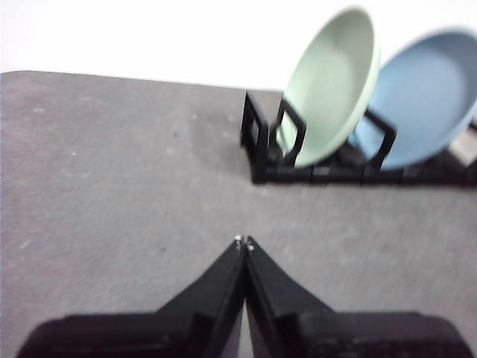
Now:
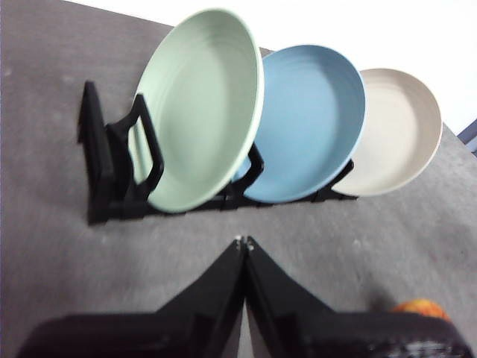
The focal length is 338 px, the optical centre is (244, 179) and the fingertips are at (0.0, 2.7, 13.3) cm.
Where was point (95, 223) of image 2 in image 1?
[256, 183]
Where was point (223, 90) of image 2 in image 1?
[350, 72]
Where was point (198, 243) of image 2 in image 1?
[342, 202]
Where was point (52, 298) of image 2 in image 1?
[230, 216]
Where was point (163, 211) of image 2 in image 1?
[308, 176]
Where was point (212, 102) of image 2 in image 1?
[341, 85]
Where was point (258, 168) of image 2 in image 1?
[391, 138]
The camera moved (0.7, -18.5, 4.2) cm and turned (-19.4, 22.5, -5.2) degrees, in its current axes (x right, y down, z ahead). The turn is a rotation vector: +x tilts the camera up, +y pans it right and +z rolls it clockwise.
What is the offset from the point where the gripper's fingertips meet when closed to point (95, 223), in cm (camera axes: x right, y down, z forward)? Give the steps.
In image 1: (256, 183)
Lens distortion: small
Corrected for the turn = (256, 183) rotated by (19.4, -22.5, 5.2) degrees = (119, 54)
Parallax in y = 54 − 223 = -169 px
Pixels from centre = 54 − 179 = -125 px
Depth = (focal length × move down − pixels from centre × move ahead) ÷ parallax = (338 × (-18.5) − (-125) × 4.2) ÷ (-169) = (-6253 − (-525)) ÷ (-169) = -5728 ÷ (-169) = 33.9 cm
Right of the camera = (x − centre x) × depth ÷ focal length = (95 − 244) × 33.9 ÷ 338 = -14.9 cm
Down from the camera = (y − centre y) × depth ÷ focal length = (223 − 179) × 33.9 ÷ 338 = 4.4 cm
From the fingertips = (right, down, depth) − fingertips = (-14.9, 4.4, 33.9) − (0.0, 2.7, 13.3) = (-14.9, 1.7, 20.6) cm
Between the fingers? no
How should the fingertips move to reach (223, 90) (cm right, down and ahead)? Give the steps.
In image 1: (350, 72)
Lens distortion: small
Corrected for the turn = (350, 72) rotated by (19.4, -22.5, 5.2) degrees = (235, -60)
Parallax in y = -60 − 90 = -150 px
Pixels from centre = -60 − 179 = -239 px
Depth = (focal length × move down − pixels from centre × move ahead) ÷ parallax = (338 × (-18.5) − (-239) × 4.2) ÷ (-150) = (-6253 − (-1003.8)) ÷ (-150) = -5249.2 ÷ (-150) = 35.0 cm
Right of the camera = (x − centre x) × depth ÷ focal length = (223 − 244) × 35.0 ÷ 338 = -2.2 cm
Down from the camera = (y − centre y) × depth ÷ focal length = (90 − 179) × 35.0 ÷ 338 = -9.2 cm
From the fingertips = (right, down, depth) − fingertips = (-2.2, -9.2, 35.0) − (0.0, 2.7, 13.3) = (-2.2, -11.9, 21.7) cm
Between the fingers? no
